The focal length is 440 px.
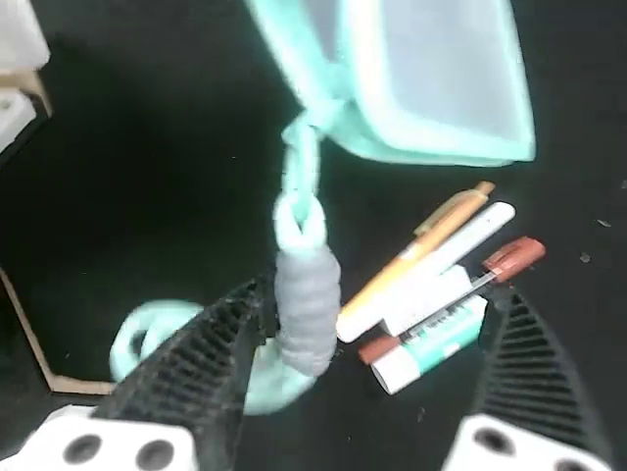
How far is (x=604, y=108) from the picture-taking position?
0.317 meters

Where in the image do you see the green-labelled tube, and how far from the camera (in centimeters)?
(431,343), 26.3 centimeters

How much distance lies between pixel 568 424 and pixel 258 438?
20.4cm

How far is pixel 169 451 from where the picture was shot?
74mm

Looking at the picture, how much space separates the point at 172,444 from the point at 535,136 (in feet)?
0.995

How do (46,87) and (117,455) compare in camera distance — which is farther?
(46,87)

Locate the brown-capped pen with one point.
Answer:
(509, 257)

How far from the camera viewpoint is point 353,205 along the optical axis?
0.268m

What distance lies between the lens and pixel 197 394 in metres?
0.089

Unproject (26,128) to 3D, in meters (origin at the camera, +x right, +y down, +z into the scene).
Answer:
(-0.137, -0.050, 0.218)

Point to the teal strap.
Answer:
[299, 158]

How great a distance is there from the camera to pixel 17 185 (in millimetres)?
222

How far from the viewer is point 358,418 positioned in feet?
0.873

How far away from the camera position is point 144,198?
237 millimetres

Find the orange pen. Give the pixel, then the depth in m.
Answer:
(419, 254), 0.268 m

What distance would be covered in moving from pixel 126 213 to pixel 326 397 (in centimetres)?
15.3

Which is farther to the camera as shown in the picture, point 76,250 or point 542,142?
point 542,142

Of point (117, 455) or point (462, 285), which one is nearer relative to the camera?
point (117, 455)

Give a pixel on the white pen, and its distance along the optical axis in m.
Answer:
(460, 246), 0.275 m

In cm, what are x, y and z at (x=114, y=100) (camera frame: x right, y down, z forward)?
(-10.2, -6.8, 23.5)

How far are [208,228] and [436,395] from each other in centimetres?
17.5

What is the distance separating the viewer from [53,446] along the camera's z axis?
0.071 meters
